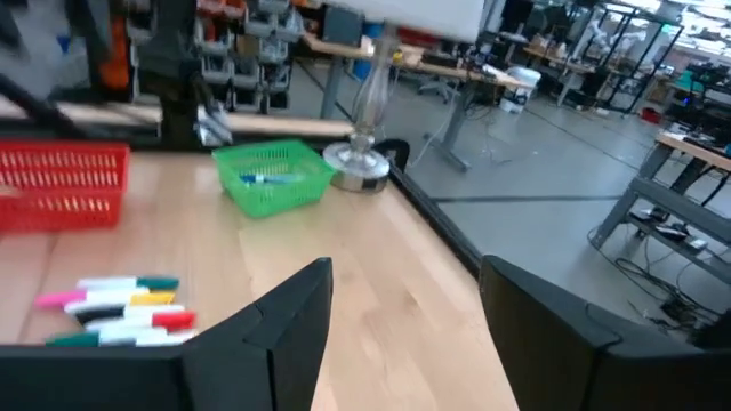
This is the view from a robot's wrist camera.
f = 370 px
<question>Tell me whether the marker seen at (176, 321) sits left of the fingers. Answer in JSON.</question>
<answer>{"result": true}</answer>
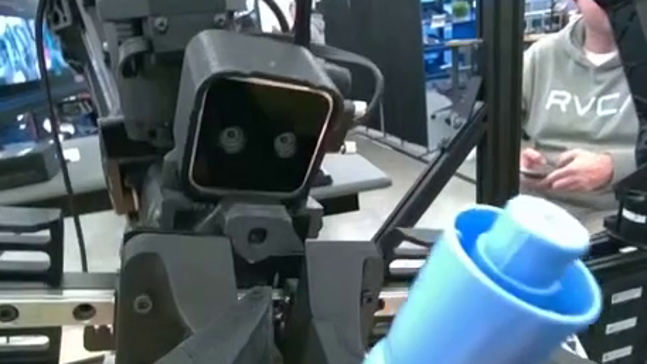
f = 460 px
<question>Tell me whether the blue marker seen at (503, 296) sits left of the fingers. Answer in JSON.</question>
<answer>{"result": false}</answer>
